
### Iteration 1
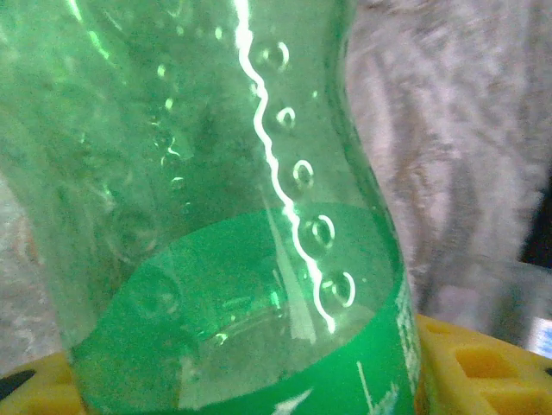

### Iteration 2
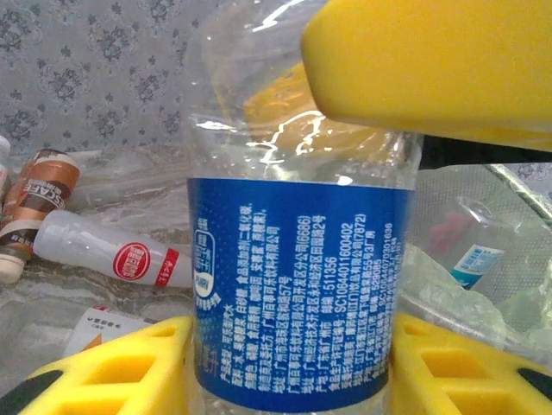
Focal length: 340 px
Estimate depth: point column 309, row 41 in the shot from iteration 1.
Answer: 0.126 metres
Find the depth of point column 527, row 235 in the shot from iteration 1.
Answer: 0.218 metres
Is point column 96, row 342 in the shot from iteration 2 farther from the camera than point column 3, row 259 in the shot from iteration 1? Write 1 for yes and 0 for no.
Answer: 1
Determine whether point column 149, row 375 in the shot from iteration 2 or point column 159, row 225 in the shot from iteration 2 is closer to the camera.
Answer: point column 149, row 375 in the shot from iteration 2
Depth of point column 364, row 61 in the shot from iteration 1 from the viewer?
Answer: 0.139 metres
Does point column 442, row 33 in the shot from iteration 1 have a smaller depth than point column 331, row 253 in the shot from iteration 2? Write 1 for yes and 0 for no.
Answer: 0
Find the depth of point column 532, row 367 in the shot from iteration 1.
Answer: 0.062 metres
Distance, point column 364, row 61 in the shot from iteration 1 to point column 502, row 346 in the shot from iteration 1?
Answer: 0.113 metres
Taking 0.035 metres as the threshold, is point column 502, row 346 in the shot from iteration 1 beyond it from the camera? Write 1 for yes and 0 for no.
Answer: 1
